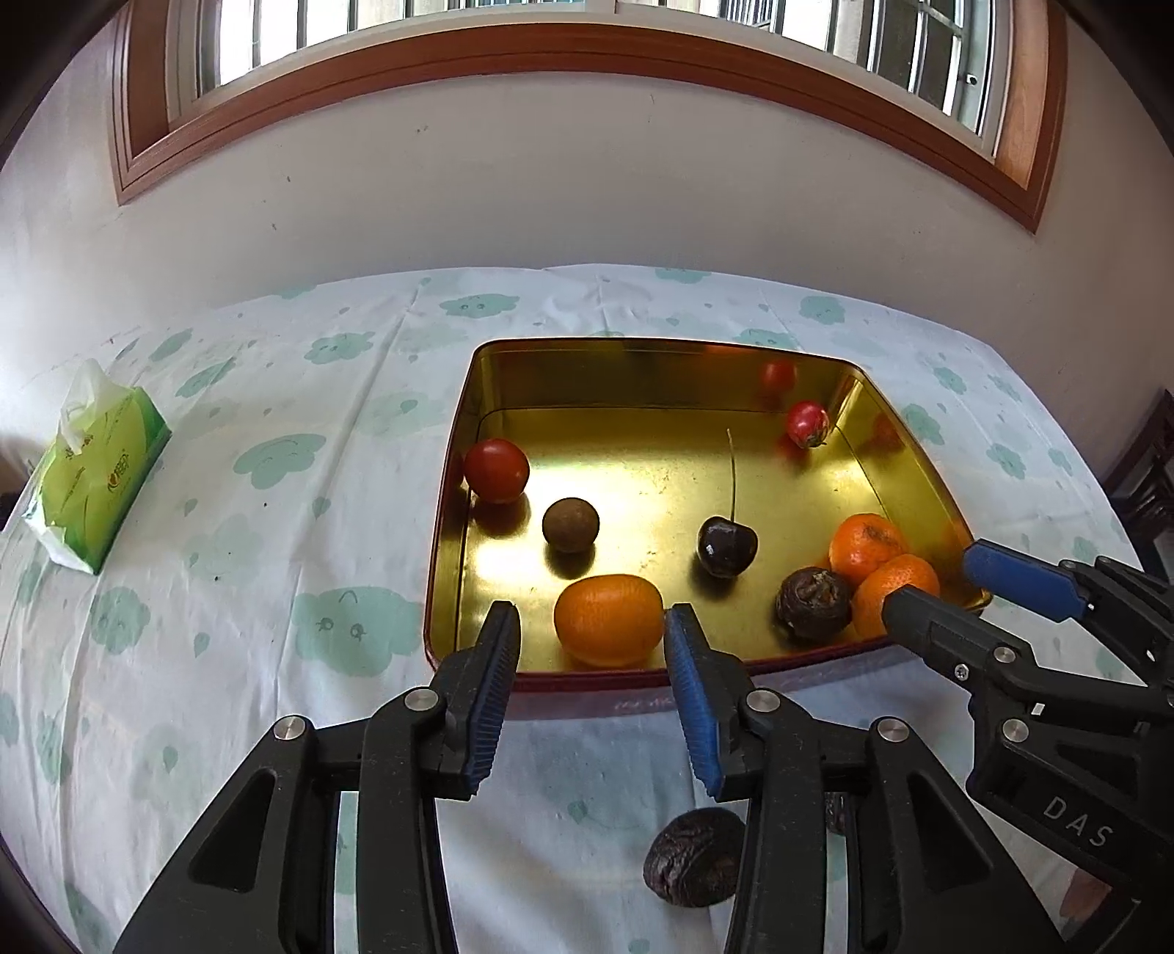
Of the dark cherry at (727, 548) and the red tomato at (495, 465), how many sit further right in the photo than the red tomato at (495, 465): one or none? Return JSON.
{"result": "one"}
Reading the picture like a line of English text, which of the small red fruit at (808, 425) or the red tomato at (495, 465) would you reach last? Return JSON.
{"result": "the small red fruit"}
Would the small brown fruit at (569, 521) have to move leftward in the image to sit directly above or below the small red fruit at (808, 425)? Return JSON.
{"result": "no"}
